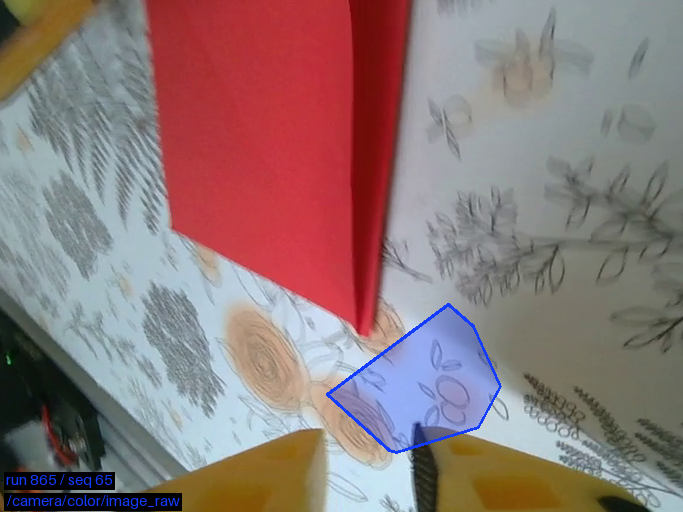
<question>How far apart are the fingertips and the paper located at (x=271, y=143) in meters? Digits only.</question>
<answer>0.078</answer>
